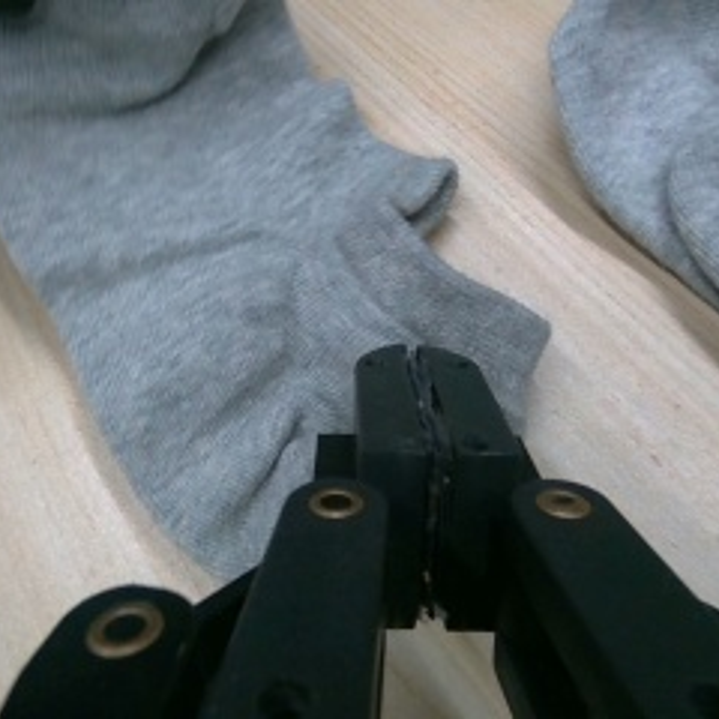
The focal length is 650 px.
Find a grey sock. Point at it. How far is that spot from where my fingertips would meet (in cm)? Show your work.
Where the fingertips would meet: at (406, 397), depth ≈ 11.2 cm
Grey sock: at (208, 214), depth ≈ 12.5 cm
Forward = object depth - fingertip depth = 12.5 - 11.2 = 1.3 cm
Right of the fingertips ≈ -3.7 cm
Down from the fingertips ≈ -3.4 cm
Total distance = sqrt(forward^2 + right^2 + down^2) = sqrt(1.3^2 + (-3.7)^2 + (-3.4)^2) = 5.2 cm
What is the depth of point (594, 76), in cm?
12.6
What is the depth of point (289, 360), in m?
0.106
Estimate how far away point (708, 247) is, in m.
0.113
